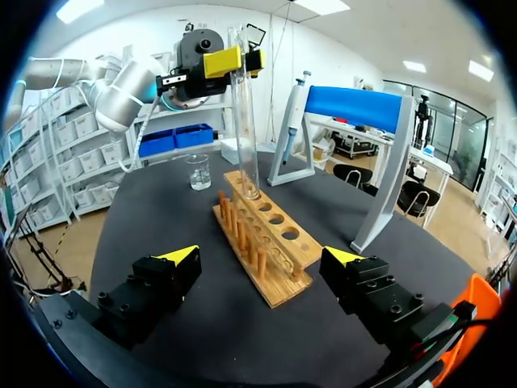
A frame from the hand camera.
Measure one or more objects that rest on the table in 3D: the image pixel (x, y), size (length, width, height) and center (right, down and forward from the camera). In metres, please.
1. wooden test tube rack: [275, 251], [0.228, 0.110, 0.086], [0.008, 0.049, 0.269] m

